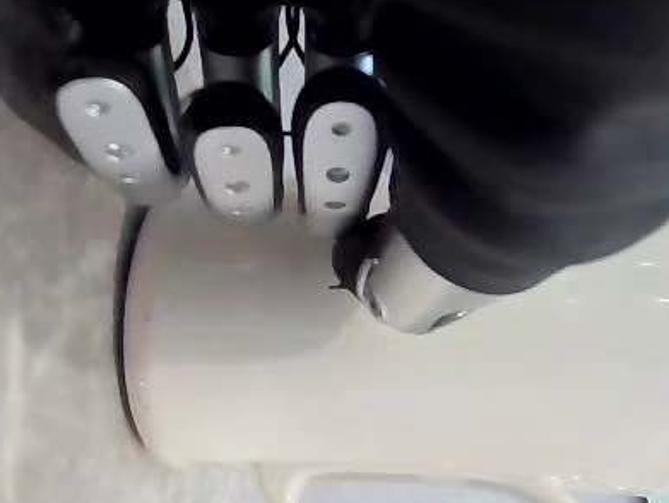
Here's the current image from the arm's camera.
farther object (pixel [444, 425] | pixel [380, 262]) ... pixel [444, 425]
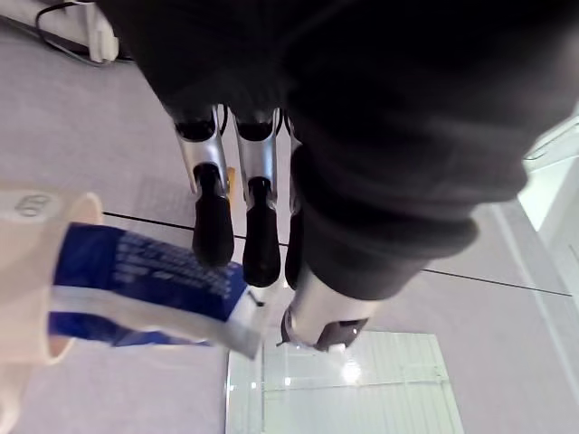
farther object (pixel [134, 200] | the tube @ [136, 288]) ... pixel [134, 200]
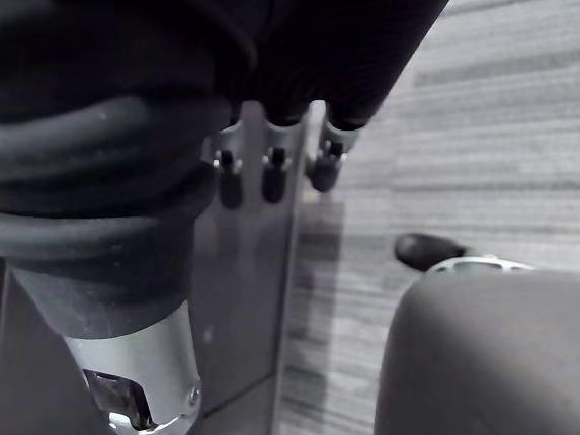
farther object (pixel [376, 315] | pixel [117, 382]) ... pixel [376, 315]
